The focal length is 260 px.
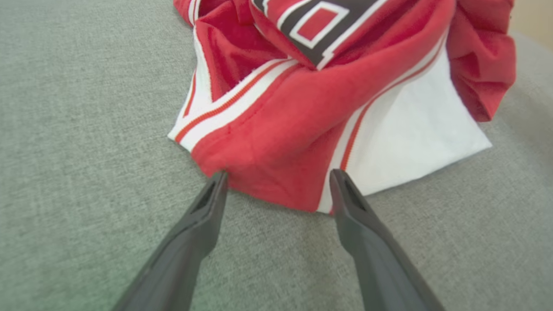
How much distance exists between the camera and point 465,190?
0.518 ft

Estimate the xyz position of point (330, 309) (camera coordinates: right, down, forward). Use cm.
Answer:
(2.1, 5.9, 9.9)

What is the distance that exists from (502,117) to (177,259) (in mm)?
286

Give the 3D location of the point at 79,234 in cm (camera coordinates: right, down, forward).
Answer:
(-7.1, 2.8, 9.0)

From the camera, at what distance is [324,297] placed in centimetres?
10.1

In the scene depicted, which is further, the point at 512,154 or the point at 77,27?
the point at 512,154

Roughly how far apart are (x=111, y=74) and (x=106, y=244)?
9.9 cm

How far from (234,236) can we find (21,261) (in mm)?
71

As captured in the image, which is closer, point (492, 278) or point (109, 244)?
point (109, 244)

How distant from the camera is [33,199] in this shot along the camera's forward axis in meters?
0.092

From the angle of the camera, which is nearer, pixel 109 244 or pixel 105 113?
pixel 109 244

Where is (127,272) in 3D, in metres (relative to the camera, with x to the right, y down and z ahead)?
(-0.051, 0.040, 0.087)

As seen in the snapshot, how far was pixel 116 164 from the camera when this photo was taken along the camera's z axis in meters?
0.109

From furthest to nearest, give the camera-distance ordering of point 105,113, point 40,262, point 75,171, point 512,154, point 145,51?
point 512,154 > point 145,51 > point 105,113 > point 75,171 > point 40,262

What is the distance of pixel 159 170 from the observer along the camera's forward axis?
111 millimetres

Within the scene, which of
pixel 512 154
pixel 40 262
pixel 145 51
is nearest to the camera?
pixel 40 262

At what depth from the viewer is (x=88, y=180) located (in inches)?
4.01

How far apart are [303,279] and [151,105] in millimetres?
112

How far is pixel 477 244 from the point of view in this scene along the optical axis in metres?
0.136

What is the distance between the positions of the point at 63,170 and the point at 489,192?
232 millimetres

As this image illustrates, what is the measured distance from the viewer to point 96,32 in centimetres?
16.7

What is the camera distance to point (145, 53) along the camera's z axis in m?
0.161

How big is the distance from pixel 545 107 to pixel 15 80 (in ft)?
1.466
